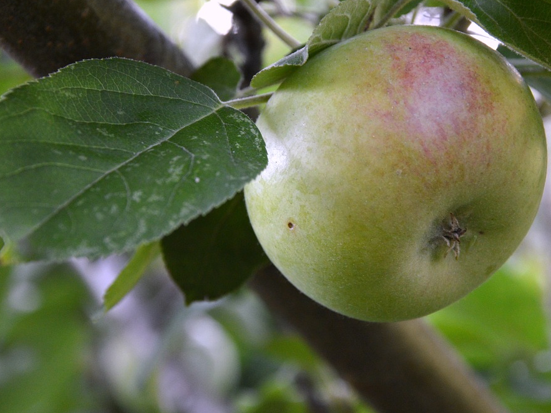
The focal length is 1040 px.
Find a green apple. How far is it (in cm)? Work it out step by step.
Position in the image: (399, 172)
Edge pixels: (288, 277), (507, 62)
Size in the image = √((507 - 288)² + (277 - 62)²) = 307 px
Actual size ≈ 7.6 cm
Distance from the camera = focal length · actual size / size in the image = 1040 · 7.6 / 307 = 25.7 cm
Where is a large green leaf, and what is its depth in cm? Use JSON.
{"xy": [108, 156], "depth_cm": 23.9}
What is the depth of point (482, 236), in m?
0.280
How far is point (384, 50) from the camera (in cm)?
26.2
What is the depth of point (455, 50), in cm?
26.6
